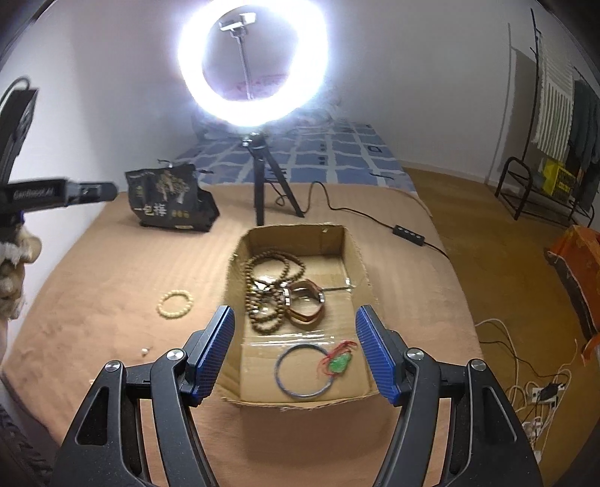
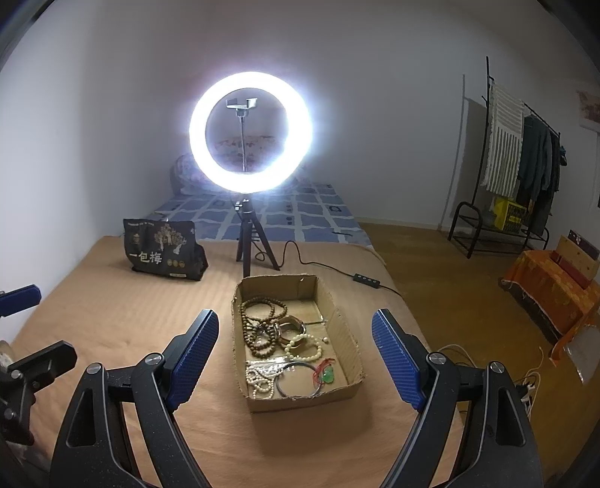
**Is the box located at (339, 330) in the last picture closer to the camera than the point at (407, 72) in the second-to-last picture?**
Yes.

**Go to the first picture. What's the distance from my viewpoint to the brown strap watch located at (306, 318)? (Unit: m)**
0.290

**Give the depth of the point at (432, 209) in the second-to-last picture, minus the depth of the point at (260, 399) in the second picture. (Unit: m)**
0.895

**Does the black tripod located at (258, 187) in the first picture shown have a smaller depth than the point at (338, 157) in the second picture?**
Yes.

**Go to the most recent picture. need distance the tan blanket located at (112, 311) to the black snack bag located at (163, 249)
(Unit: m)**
0.204

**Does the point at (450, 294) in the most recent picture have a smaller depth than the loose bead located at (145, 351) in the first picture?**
No.

